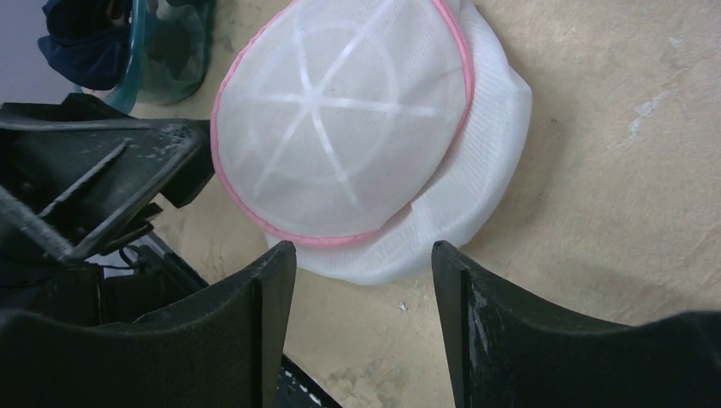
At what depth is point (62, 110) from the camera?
0.232 meters

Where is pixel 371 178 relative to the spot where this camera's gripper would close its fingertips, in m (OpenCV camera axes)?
(0.004, -0.032, 0.042)

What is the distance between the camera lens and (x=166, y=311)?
0.079 metres

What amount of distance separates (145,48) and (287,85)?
0.239 m

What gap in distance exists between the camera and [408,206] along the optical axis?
0.652 feet

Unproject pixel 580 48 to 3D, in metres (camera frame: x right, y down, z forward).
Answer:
(0.100, -0.076, 0.172)

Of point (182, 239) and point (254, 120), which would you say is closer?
point (254, 120)

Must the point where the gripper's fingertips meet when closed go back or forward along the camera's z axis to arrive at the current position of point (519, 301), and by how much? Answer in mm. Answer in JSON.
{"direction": "back", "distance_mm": 64}

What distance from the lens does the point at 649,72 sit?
0.509 ft

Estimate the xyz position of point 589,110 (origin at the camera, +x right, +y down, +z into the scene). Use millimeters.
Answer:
(103, -46, 169)

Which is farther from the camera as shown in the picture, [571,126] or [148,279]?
[148,279]

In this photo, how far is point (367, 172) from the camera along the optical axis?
19.1cm

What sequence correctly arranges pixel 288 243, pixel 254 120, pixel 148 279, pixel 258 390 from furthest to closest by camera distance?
pixel 148 279 → pixel 254 120 → pixel 288 243 → pixel 258 390

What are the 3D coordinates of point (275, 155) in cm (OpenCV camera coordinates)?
(-5.1, -3.0, 20.4)

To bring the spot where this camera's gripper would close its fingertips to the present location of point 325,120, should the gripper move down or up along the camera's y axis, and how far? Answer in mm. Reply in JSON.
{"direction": "up", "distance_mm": 61}

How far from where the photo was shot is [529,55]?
188mm

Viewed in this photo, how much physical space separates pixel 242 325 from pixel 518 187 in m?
0.155

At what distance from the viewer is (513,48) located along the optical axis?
193mm

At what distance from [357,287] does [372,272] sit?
6.4 cm

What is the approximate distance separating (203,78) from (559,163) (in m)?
0.394

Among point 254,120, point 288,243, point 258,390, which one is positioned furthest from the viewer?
point 254,120

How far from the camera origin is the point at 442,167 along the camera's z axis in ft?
0.630

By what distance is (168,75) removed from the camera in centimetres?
40.1

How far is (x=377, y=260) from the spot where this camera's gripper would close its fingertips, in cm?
5.6

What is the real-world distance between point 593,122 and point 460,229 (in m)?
0.078

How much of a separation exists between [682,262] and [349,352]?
0.666ft

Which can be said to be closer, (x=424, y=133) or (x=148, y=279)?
(x=424, y=133)
